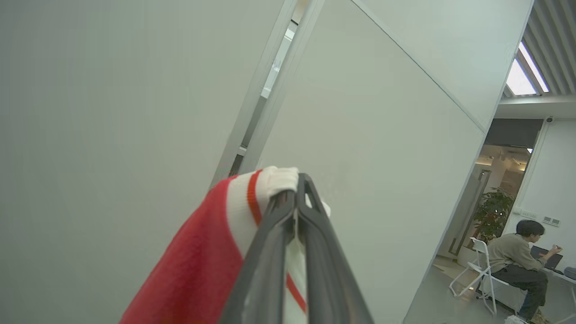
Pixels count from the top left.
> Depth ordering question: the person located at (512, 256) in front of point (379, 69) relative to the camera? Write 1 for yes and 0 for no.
0
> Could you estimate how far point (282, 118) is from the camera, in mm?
583 mm, roughly.
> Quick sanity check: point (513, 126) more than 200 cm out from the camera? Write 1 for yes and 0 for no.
1
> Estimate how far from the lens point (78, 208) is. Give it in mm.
Depth: 431 mm.
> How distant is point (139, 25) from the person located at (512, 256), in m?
I'd say 3.265 m.
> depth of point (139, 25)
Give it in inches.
Its depth is about 16.3 in.
